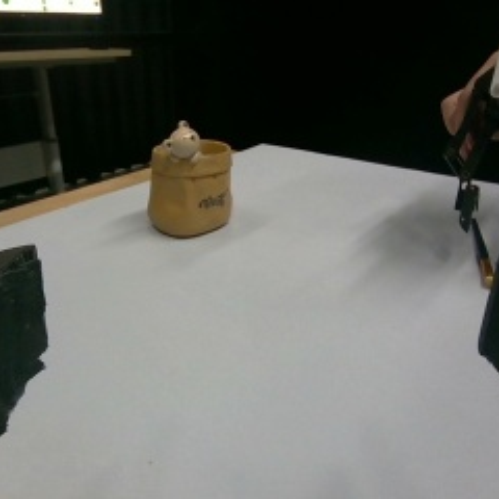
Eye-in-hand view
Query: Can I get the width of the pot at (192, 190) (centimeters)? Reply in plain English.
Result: The pot at (192, 190) is roughly 7.6 cm across.
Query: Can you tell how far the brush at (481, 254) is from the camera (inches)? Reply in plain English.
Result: The camera sees the brush at (481, 254) at a depth of 15.8 in.
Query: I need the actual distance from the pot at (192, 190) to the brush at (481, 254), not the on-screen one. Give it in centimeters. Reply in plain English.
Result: From the pot at (192, 190) to the brush at (481, 254) it is 26.7 cm.
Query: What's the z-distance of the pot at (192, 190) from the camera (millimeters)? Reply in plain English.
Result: In camera coordinates, the pot at (192, 190) has a depth of 421 mm.
